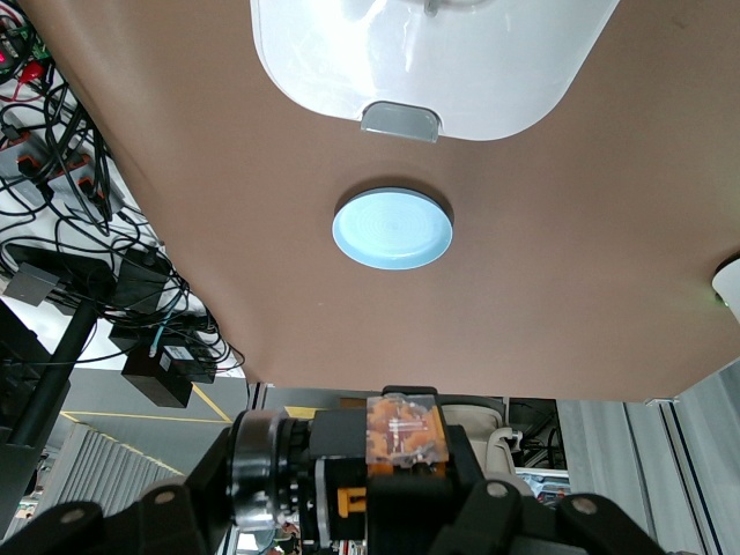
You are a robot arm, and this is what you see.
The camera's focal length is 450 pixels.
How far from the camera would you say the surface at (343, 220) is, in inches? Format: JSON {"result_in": 27.7}
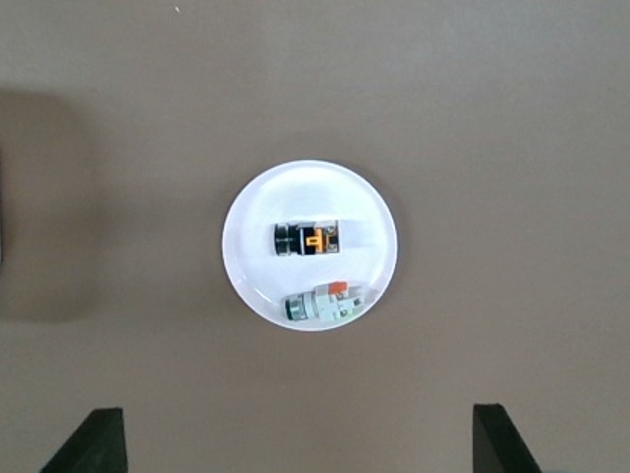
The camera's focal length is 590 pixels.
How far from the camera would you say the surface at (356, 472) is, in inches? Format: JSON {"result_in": 27.5}
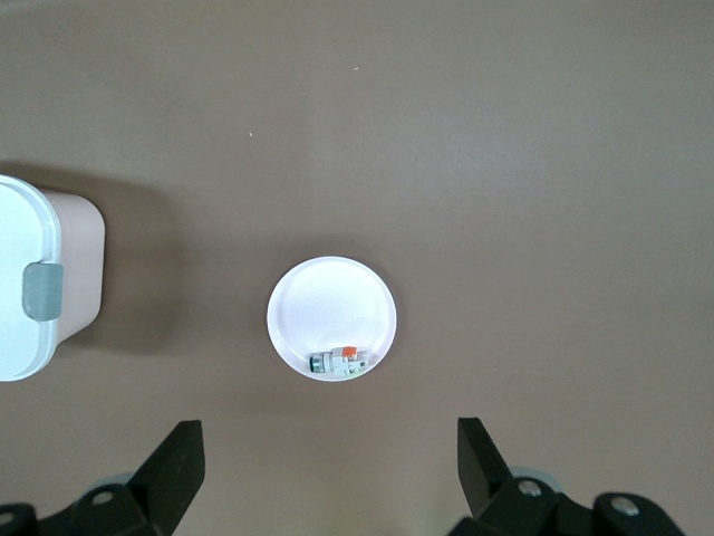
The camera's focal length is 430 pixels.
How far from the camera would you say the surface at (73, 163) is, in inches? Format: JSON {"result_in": 23.8}
